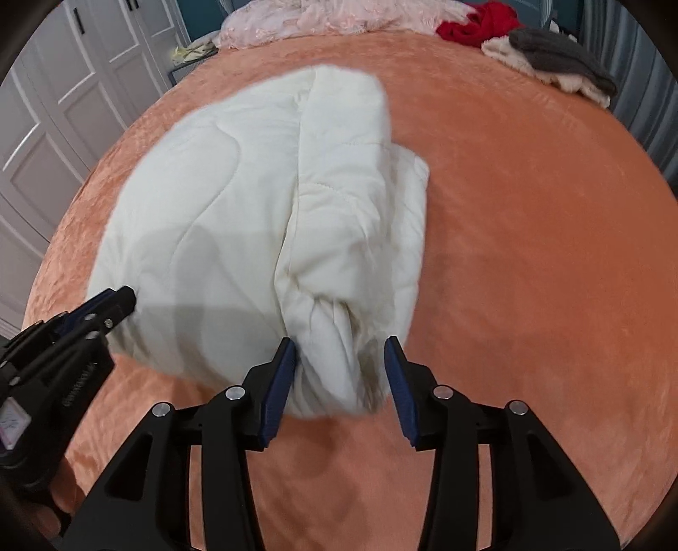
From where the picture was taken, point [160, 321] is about 12 centimetres away.
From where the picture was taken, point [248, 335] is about 12 centimetres away.
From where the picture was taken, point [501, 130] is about 28 centimetres away.
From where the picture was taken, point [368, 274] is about 12 centimetres away.
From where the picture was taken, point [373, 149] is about 14 centimetres away.
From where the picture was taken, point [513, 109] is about 32 centimetres away.
